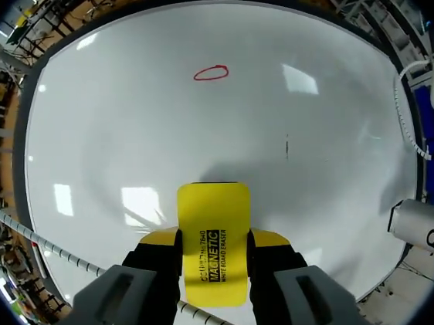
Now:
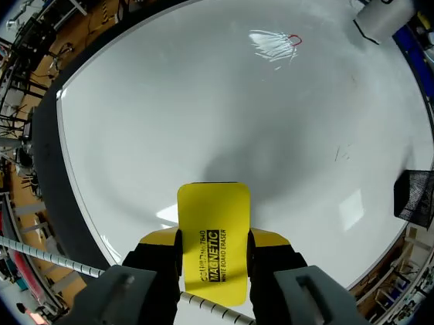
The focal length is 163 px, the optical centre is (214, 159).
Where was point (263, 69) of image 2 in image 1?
[146, 104]
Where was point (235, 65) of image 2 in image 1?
[127, 93]
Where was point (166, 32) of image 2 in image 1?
[111, 41]
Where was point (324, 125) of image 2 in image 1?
hidden
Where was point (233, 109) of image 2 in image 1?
[103, 136]
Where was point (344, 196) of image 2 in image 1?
hidden
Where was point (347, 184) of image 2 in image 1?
hidden
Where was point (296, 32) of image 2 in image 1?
[230, 63]
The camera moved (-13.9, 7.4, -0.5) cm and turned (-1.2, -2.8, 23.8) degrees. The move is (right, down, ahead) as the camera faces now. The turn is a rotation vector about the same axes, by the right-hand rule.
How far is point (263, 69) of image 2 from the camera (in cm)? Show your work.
In image 1: (146, 104)
Lens distortion: too large to triangulate
Depth ≈ 16.2 cm
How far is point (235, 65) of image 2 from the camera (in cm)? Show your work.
In image 1: (127, 93)
Lens distortion: too large to triangulate
Depth ≈ 16.4 cm
